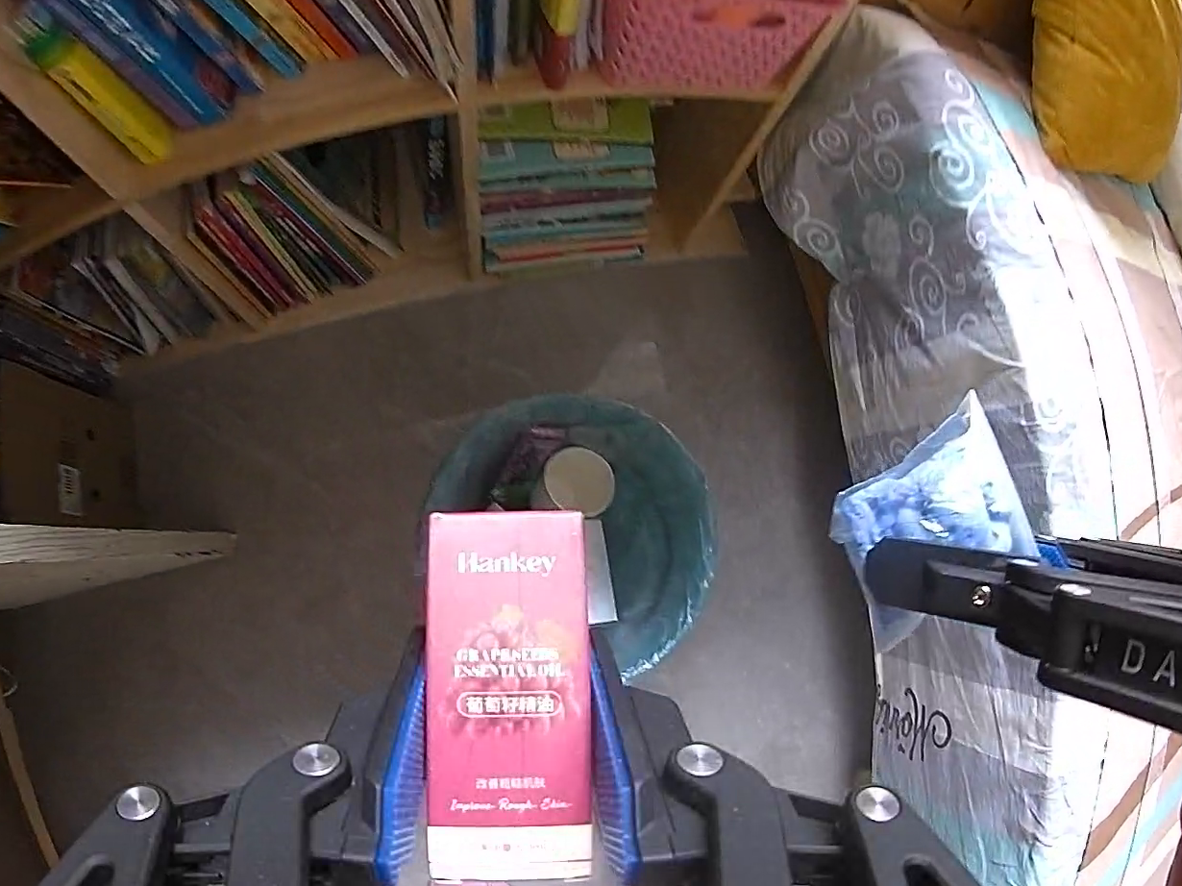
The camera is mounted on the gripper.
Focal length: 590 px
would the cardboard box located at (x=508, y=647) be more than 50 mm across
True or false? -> false
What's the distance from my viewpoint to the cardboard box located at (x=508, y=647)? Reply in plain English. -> The z-distance from the camera to the cardboard box located at (x=508, y=647) is 0.10 m.
